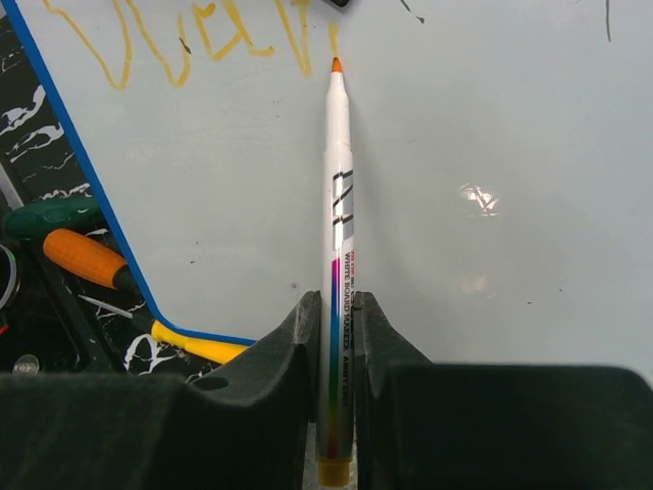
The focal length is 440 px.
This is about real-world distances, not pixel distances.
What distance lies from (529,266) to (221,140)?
0.456 feet

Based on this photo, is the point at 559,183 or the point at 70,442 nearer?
the point at 70,442

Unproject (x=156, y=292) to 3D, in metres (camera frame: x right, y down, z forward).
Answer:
(-0.096, 0.027, 0.259)

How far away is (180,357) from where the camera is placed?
299 mm

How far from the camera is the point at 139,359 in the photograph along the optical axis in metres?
0.31

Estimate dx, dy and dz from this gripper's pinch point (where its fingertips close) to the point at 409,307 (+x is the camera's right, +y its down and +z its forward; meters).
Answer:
(0.037, 0.012, 0.066)

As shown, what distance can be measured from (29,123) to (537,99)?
0.42m

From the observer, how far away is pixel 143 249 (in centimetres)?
23.9

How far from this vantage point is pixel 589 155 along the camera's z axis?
0.15 meters

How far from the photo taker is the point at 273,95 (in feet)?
0.55

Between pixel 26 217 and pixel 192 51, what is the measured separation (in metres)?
0.24

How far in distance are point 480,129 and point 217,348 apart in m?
0.20

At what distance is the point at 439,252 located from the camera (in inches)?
7.47

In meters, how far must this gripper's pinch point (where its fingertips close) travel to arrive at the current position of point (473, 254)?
0.07

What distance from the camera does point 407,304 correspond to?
214 millimetres

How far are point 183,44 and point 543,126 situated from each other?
13.1 centimetres

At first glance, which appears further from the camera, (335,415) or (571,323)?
(571,323)

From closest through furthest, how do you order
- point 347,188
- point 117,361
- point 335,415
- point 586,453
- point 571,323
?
point 586,453 < point 335,415 < point 347,188 < point 571,323 < point 117,361

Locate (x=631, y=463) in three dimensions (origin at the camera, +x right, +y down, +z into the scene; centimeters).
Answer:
(2.2, 1.6, 2.9)

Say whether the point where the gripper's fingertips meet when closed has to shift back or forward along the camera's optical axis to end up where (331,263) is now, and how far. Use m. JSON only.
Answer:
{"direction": "back", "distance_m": 0.019}

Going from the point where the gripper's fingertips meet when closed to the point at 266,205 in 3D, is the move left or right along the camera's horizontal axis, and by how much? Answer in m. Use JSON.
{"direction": "left", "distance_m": 0.030}

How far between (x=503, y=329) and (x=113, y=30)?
0.21 metres

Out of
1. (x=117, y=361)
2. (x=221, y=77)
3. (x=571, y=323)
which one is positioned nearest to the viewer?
(x=221, y=77)

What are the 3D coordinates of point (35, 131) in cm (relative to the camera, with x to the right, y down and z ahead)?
(-24.6, -9.6, 39.3)

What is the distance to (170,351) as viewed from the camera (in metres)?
0.30

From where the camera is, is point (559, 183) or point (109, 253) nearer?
point (559, 183)

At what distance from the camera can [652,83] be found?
0.424ft
